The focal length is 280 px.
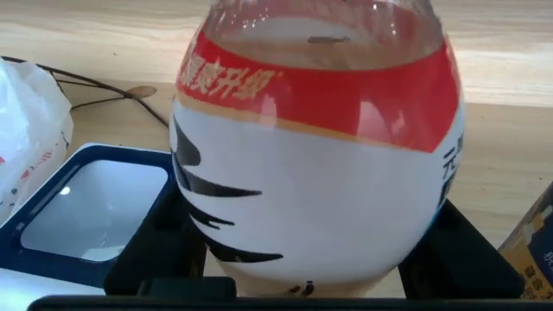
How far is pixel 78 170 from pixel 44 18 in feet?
1.228

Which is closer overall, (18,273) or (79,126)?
(18,273)

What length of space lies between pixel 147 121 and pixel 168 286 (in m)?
0.363

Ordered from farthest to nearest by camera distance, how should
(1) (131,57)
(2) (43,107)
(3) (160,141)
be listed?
(1) (131,57), (3) (160,141), (2) (43,107)

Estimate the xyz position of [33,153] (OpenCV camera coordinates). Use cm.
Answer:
(-21.3, -0.2, 24.9)

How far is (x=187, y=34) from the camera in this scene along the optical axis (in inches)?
16.08

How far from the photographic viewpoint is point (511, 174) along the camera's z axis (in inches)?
11.61

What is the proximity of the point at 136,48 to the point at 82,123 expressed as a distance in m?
0.138

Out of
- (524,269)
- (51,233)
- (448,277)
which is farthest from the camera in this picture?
(51,233)

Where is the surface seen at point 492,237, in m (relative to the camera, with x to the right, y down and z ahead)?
(0.179, 0.068, 0.235)

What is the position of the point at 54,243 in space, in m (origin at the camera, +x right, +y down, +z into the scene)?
(-0.123, 0.049, 0.156)

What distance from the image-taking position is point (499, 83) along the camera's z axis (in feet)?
1.322

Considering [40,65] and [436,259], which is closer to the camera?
[436,259]

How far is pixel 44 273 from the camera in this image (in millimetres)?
141

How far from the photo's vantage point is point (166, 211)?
0.086m

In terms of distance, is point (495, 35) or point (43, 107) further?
point (495, 35)

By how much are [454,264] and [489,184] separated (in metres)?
0.272

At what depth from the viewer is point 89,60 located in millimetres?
459

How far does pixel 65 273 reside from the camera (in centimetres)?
14.1

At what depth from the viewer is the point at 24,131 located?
0.254 m

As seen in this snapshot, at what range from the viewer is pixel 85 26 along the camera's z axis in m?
0.421

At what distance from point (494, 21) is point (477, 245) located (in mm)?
417

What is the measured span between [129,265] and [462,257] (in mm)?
82
